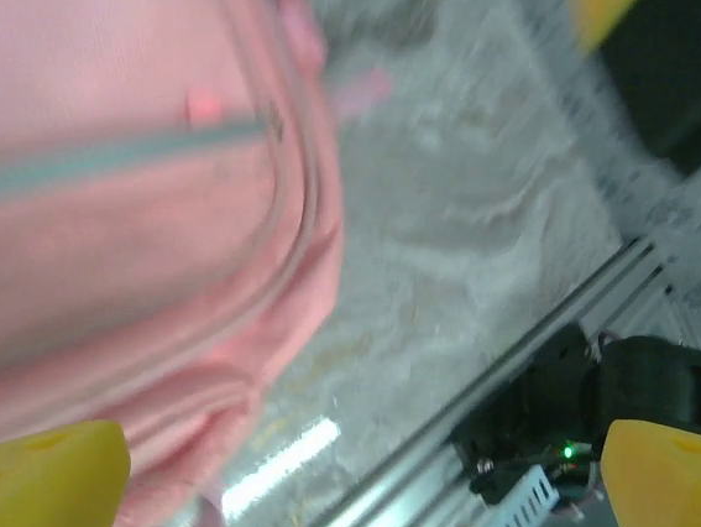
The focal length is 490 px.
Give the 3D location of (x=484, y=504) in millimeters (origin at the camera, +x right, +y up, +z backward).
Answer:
(107, -193, -384)

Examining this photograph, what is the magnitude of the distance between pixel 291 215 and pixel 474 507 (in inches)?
11.33

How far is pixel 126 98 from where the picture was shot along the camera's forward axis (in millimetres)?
193

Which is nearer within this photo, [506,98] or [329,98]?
[329,98]

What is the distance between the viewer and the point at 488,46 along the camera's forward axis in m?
0.51

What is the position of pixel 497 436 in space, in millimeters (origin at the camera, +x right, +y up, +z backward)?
(120, -141, -393)

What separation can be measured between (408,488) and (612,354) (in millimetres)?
176

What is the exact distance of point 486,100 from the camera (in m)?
0.49

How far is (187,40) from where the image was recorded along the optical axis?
209 mm

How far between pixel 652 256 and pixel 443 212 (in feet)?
1.15

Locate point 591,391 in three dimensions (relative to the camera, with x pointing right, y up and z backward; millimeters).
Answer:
(184, -98, -366)

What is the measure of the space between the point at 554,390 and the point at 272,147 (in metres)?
0.30

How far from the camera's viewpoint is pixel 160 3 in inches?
8.09

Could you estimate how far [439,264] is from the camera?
410 millimetres

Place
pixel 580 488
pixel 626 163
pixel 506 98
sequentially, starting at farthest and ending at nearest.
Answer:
pixel 626 163 → pixel 506 98 → pixel 580 488

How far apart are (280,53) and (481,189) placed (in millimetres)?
265

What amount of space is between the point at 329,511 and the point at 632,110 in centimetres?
28.8

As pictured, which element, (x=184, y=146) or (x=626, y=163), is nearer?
(x=184, y=146)

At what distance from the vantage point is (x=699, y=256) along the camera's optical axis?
1.889 feet

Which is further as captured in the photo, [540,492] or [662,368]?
[540,492]

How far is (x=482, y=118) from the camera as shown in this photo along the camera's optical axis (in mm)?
481

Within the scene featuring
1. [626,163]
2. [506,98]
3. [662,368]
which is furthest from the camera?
[626,163]

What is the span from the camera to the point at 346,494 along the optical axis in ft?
1.06
